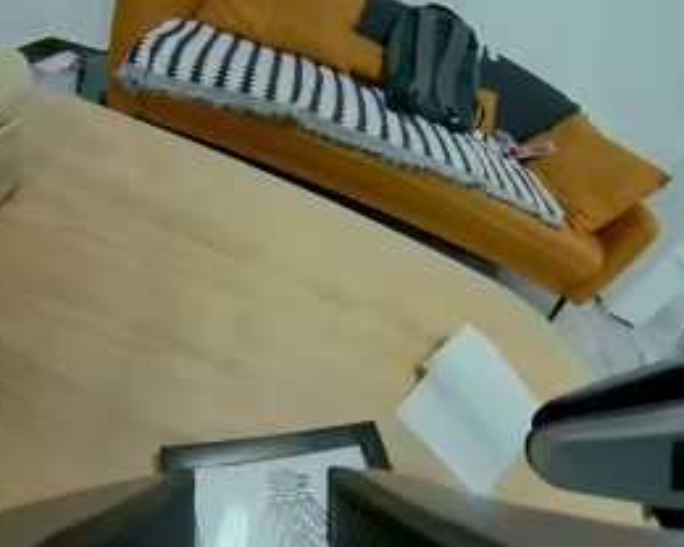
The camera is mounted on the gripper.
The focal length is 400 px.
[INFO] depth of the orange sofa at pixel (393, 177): 104.4 cm.
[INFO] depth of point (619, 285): 177.0 cm.
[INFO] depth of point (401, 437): 29.5 cm.
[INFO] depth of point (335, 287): 37.6 cm.
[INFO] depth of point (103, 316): 24.5 cm.
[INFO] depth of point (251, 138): 100.1 cm.
